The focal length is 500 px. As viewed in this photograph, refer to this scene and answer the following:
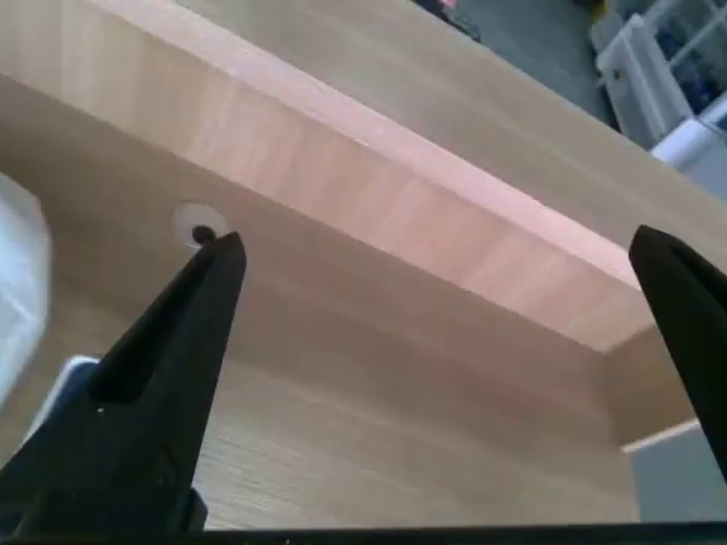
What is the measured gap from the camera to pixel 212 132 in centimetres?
46.4

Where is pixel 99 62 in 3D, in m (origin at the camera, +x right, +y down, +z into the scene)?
(-0.229, -0.182, 0.436)

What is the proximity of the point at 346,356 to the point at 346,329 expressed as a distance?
2.8cm

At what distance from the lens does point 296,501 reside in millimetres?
377

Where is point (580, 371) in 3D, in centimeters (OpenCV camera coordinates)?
(26.1, 12.0, 57.6)

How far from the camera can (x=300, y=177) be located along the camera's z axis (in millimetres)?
483

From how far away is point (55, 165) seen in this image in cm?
44.2

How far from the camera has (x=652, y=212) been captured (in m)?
0.317

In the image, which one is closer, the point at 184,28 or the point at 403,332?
the point at 184,28

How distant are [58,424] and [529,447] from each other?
1.626ft

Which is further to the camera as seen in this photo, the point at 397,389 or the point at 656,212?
the point at 397,389

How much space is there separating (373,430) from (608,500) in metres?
0.273

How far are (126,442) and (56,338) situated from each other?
352mm

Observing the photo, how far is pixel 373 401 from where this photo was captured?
0.448 metres

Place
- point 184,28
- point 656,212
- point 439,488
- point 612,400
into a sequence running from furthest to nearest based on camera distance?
point 612,400
point 439,488
point 656,212
point 184,28

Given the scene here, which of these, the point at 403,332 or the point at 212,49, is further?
the point at 403,332

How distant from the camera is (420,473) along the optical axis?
42.9 centimetres

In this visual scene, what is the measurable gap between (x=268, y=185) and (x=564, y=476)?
1.387 feet

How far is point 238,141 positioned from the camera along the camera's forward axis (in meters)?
0.466

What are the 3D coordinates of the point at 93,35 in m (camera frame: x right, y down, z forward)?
(-0.224, -0.197, 0.417)

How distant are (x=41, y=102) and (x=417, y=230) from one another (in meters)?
0.374

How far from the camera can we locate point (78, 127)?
472 millimetres

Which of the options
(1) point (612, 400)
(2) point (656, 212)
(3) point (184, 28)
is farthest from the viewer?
(1) point (612, 400)
